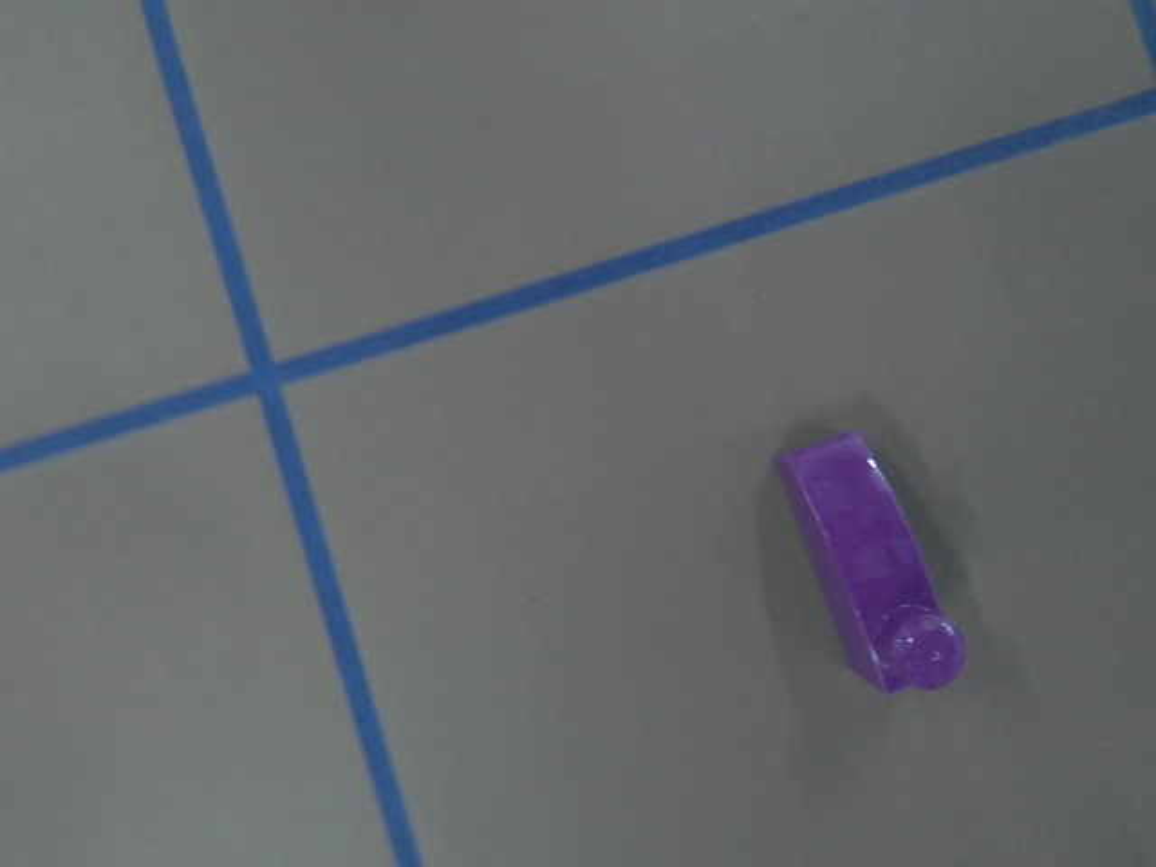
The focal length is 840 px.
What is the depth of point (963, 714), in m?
0.349
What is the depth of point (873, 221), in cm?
35.3
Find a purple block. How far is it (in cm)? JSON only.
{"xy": [900, 642], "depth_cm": 29.6}
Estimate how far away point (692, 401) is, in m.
0.351
